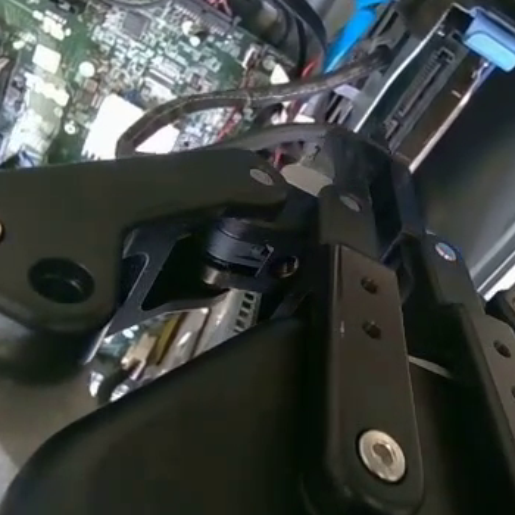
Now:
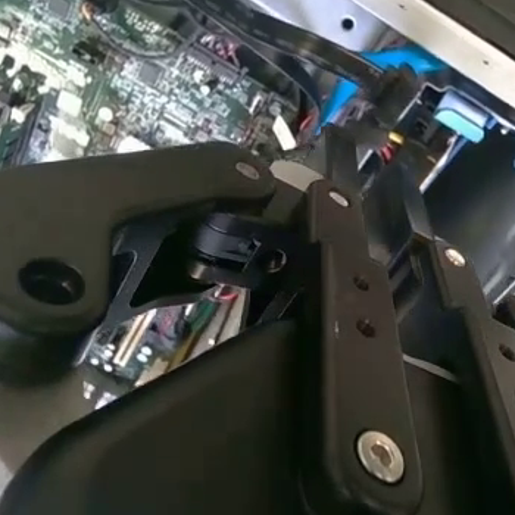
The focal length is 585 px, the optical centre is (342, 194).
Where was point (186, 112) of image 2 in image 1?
[173, 67]
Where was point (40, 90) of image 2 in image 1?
[15, 45]
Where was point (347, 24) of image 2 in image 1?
out of view
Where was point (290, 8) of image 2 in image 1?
out of view
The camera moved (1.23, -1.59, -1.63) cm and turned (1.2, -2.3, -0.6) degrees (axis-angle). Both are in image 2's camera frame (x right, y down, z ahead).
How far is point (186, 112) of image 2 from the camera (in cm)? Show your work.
In image 1: (173, 67)
Lens distortion: small
With the camera's turn undone = (173, 67) rotated by (-1.2, 2.3, 0.6) degrees = (200, 79)
Shift in y = 79 − 112 = -33 px
Pixels from centre = 79 − 194 = -115 px
Depth = (focal length × move down − pixels from centre × move ahead) ÷ shift = (585 × (-1.59) − (-115) × (-1.63)) ÷ (-33) = (-930.15 − 187.45) ÷ (-33) = -1117.6 ÷ (-33) = 33.9 cm
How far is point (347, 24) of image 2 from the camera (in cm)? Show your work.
In image 1: out of view, so can't triangulate
Estimated depth ≈ 23.1 cm
